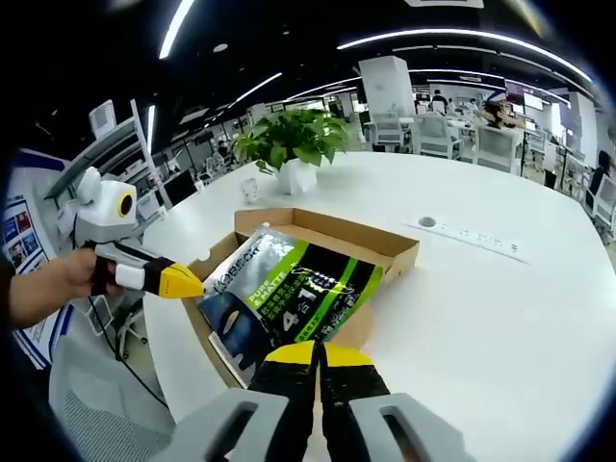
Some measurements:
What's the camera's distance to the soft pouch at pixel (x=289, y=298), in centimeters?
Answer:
14.9 cm
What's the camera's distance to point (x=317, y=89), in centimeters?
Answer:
475.4 cm
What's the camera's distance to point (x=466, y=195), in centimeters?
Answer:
45.2 cm
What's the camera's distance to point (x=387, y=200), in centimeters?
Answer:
51.1 cm
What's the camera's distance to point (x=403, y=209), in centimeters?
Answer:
46.2 cm
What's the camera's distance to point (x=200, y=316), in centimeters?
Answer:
27.0 cm
